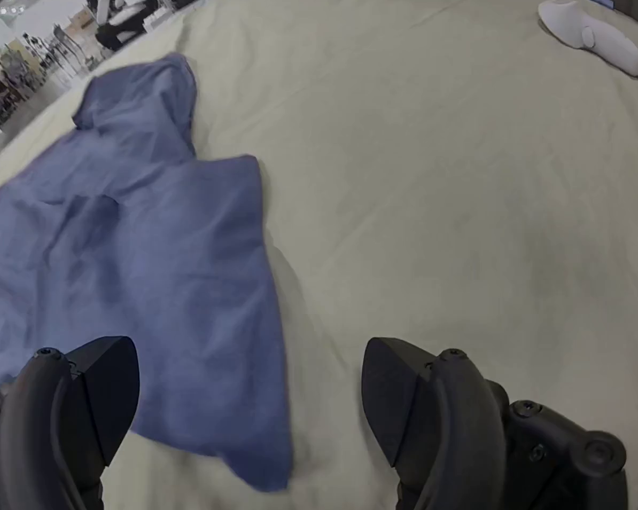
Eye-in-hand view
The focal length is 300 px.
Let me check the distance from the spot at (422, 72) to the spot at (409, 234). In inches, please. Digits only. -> 6.1
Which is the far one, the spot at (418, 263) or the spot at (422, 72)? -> spot at (422, 72)
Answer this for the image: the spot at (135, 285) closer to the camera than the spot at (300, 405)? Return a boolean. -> False
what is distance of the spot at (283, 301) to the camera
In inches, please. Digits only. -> 6.1
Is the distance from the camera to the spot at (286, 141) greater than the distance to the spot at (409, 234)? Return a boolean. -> True
